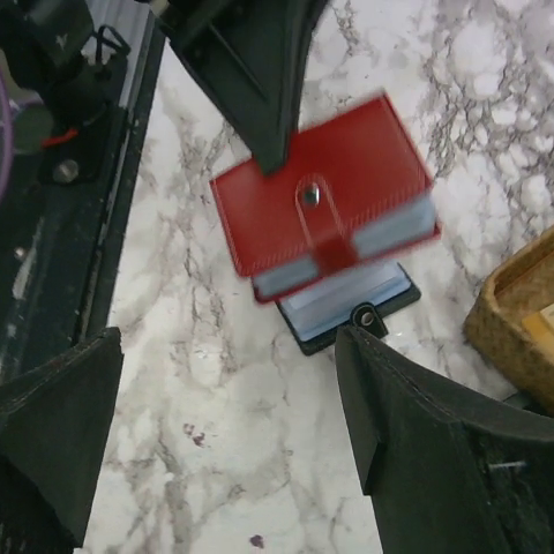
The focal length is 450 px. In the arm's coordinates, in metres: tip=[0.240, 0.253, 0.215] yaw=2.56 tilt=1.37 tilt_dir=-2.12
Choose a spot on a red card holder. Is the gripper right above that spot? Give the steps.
Red card holder: at (353, 167)
Where the gripper would land: (292, 440)
Error right in the picture ≈ 0.053 m
Error up in the picture ≈ 0.097 m
Picture right, in the arm's axes = (cos(yaw), sin(yaw)) = (cos(2.56), sin(2.56)) = (-0.836, 0.549)
Picture up, in the arm's axes = (-sin(yaw), cos(yaw)) = (-0.549, -0.836)
Move = error right × picture right + error up × picture up = 0.053 × (-0.836, 0.549) + 0.097 × (-0.549, -0.836) = (-0.098, -0.052) m
Target = tip + move = (0.240, 0.253) + (-0.098, -0.052) = (0.142, 0.201) m
Length of the move = √((-0.098)² + (-0.052)²) = 0.111 m
Lined up (within 0.02 m)? 0.111 ≥ 0.02, so no
